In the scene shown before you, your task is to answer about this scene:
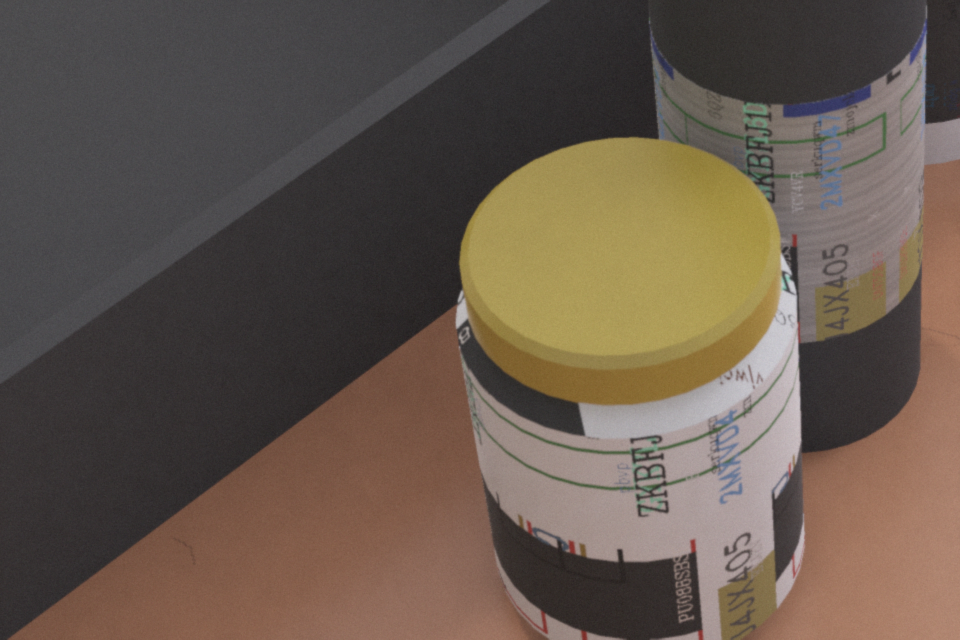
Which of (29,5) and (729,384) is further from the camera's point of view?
(29,5)

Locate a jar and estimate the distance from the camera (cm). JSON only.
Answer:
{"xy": [635, 393], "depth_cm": 53.5}

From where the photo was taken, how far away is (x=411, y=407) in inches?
26.25

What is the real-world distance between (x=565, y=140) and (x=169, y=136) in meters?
0.12

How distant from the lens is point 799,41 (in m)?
0.55

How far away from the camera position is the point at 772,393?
55.3 cm

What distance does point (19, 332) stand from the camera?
2.282 feet

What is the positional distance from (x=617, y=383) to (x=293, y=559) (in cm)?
13.6

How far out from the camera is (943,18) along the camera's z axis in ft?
2.19

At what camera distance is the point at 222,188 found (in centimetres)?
72.4

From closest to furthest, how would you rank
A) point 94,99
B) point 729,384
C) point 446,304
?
point 729,384
point 446,304
point 94,99

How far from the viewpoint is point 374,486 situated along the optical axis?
651mm

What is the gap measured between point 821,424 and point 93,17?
0.27 meters

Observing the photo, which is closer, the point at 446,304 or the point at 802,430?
the point at 802,430

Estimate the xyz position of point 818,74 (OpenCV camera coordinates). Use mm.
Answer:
(70, -51, 553)

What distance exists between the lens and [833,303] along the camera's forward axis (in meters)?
0.60

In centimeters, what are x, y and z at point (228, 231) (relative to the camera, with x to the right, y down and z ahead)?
(-5.8, -2.0, 61.2)

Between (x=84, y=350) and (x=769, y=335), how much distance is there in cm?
15.7
